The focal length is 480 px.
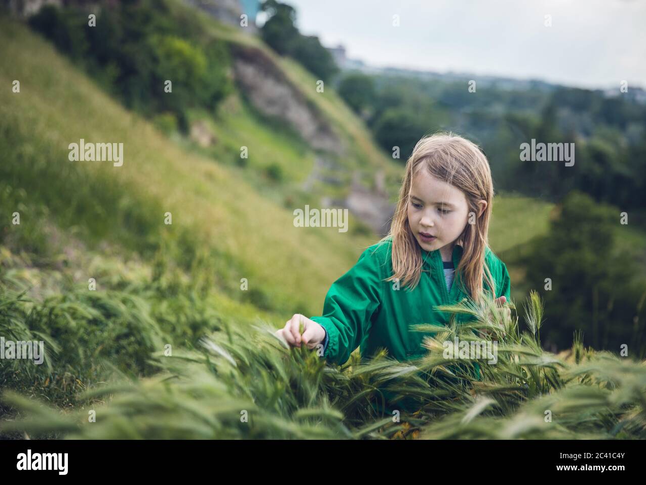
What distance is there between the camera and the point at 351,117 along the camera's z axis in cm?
5817

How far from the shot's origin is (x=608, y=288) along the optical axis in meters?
16.3

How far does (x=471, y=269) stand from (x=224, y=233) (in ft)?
26.2

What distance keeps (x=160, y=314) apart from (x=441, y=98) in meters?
56.5

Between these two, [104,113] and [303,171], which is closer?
[104,113]

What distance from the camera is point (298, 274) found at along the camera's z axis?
478 inches

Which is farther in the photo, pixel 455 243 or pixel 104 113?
pixel 104 113

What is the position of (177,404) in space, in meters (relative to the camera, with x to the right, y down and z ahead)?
(-0.42, 0.47, 1.39)

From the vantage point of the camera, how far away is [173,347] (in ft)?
11.5

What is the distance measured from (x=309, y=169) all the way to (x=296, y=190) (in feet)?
33.0

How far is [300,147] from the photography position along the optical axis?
45584mm

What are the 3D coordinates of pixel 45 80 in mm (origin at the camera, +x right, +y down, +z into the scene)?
(-7050, -4097, 12264)

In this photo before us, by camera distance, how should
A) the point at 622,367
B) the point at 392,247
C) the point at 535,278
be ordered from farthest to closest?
the point at 535,278, the point at 392,247, the point at 622,367

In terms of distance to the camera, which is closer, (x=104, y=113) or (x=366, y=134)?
(x=104, y=113)

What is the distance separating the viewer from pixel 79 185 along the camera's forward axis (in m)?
6.65

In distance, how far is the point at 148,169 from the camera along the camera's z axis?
32.7 feet

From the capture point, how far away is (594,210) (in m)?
20.1

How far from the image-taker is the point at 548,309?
15746mm

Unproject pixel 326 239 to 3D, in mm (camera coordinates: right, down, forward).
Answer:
(134, -124, 21563)

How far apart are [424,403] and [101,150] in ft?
27.8

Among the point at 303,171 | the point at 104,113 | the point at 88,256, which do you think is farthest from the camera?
the point at 303,171

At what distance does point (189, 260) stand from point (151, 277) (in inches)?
94.8

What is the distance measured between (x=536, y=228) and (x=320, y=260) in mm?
8091
